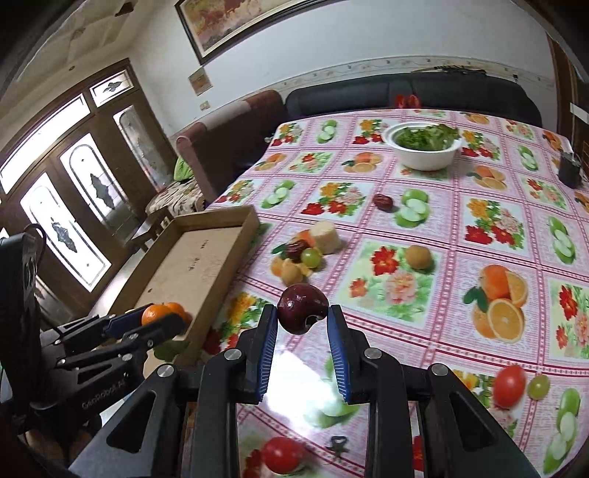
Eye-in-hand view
[INFO] estimated width of the plum at (303,309) (meters): 0.028
[INFO] depth reading for the plum at (303,309) (meters): 0.117
